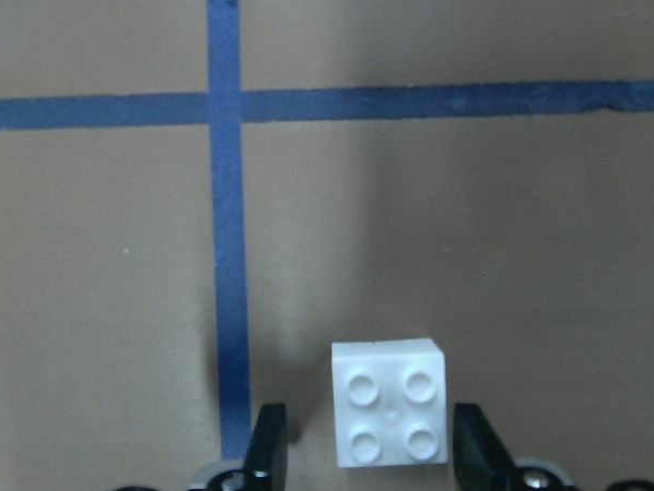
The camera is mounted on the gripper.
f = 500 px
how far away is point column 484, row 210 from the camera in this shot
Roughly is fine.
6 inches
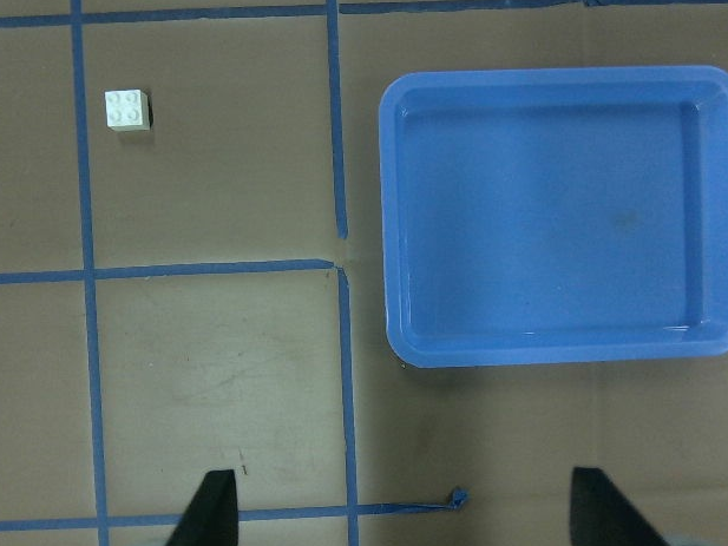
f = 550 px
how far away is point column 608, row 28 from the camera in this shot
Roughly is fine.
21 inches
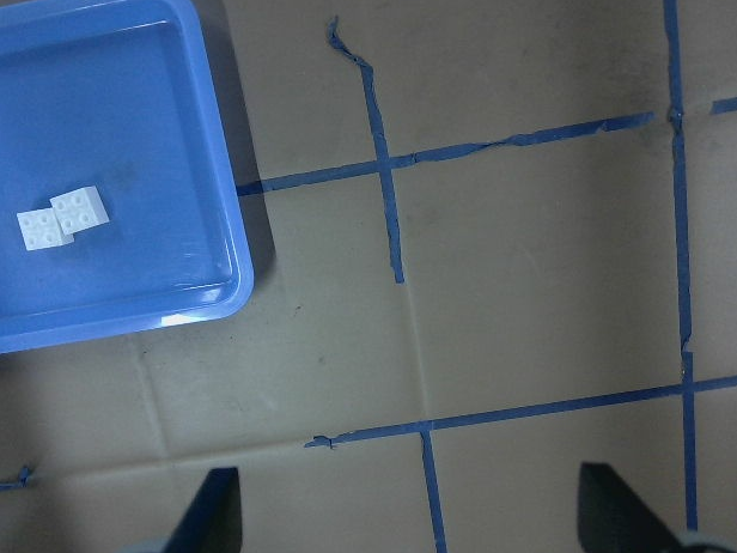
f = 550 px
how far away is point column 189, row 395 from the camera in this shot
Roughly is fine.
20 inches
